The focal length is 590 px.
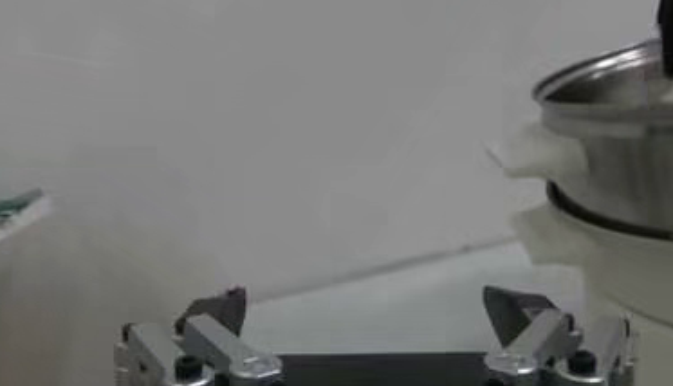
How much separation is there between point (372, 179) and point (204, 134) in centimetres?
21.2

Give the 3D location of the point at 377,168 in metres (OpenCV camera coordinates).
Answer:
(0.050, -0.030, 0.723)

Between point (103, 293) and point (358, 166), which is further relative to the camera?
point (103, 293)

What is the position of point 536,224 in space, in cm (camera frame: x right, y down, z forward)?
(13.6, 2.1, 40.6)

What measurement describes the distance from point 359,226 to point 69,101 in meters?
0.388

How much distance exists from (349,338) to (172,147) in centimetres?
31.8

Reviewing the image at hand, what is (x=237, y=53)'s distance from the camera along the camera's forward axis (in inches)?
27.34

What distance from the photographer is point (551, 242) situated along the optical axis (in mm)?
380

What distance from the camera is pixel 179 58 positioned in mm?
699

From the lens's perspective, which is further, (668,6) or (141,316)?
(141,316)

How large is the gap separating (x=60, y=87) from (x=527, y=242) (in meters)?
0.584

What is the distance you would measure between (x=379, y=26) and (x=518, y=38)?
0.161 m

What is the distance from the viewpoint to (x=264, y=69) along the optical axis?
698 mm

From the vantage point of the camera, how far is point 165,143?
72.5cm

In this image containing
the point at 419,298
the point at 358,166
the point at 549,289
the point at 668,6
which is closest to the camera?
the point at 668,6

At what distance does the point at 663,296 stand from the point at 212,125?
530 millimetres

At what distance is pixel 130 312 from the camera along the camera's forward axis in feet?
2.567

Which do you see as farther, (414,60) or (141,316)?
(141,316)

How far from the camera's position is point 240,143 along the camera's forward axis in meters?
0.721

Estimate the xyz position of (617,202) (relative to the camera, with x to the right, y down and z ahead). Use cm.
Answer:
(15.8, 0.5, 33.2)

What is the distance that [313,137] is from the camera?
2.351 feet

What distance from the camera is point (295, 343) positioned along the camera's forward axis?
62.5cm

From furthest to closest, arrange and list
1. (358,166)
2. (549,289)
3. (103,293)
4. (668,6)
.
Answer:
(103,293), (358,166), (549,289), (668,6)
